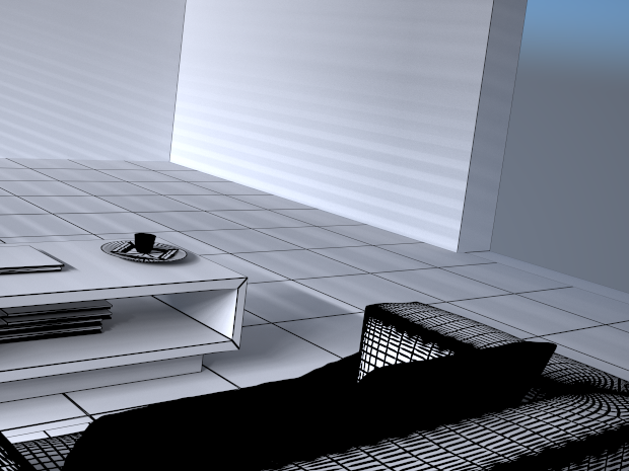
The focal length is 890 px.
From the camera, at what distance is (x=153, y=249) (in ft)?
11.5

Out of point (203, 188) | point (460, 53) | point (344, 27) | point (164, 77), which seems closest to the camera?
point (460, 53)

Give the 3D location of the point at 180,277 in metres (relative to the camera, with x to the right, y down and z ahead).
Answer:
(-0.48, 0.15, 3.22)

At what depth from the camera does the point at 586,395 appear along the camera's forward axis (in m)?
2.04

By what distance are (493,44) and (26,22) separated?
14.0 feet

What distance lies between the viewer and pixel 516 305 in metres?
5.05

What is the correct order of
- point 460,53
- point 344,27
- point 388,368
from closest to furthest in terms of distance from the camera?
1. point 388,368
2. point 460,53
3. point 344,27

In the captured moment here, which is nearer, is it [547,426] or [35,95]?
[547,426]

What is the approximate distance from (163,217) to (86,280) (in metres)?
3.26

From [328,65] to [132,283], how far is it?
14.9ft

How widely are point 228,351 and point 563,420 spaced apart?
2.02 meters

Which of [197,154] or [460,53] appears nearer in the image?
[460,53]

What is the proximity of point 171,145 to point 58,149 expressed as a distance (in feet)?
4.05

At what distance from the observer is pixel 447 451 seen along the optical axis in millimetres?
1657

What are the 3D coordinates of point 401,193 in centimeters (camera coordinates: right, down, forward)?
(65, -31, 670)

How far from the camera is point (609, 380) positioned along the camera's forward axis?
215 centimetres

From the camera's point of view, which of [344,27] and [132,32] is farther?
[132,32]

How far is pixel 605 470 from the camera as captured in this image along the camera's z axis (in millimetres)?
1815

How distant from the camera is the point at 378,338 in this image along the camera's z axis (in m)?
2.51

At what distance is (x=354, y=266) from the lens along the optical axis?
5483 mm

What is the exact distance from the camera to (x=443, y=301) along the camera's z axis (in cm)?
493

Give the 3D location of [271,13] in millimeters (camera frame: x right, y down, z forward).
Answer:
(-383, -1973, 7816)

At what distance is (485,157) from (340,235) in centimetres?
116
